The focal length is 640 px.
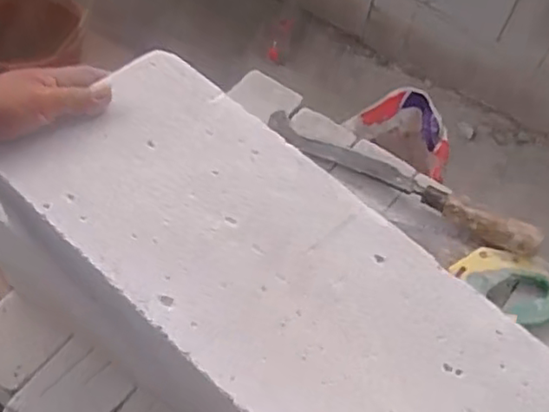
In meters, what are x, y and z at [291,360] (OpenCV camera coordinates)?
(0.012, 0.109, 0.445)

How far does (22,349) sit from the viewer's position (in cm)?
73.5

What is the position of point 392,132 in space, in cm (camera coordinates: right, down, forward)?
(23.3, -14.3, 129.2)

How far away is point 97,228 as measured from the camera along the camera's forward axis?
0.494 m

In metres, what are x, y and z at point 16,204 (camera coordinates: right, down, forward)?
(-0.212, -0.001, 0.531)

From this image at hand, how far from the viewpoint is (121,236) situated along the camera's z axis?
1.616 feet

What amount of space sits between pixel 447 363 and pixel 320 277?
0.113 metres

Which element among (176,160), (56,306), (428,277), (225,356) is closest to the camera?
(225,356)

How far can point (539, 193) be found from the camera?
66.67 inches

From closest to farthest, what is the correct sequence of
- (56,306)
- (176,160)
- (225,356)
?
1. (225,356)
2. (176,160)
3. (56,306)

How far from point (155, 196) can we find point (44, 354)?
329 millimetres

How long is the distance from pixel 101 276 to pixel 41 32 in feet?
4.388

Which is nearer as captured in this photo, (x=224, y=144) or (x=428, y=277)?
(x=428, y=277)

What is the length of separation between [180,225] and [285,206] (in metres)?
0.084

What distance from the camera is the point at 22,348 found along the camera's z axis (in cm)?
73.6

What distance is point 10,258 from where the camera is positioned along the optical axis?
0.704 metres

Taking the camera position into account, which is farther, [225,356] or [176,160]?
[176,160]

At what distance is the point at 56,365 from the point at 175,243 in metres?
0.332

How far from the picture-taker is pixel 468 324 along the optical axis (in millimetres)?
470

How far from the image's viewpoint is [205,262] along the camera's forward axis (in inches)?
19.12

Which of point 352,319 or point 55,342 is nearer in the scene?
point 352,319

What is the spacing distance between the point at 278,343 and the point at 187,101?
0.240 meters

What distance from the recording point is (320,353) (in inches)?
17.69
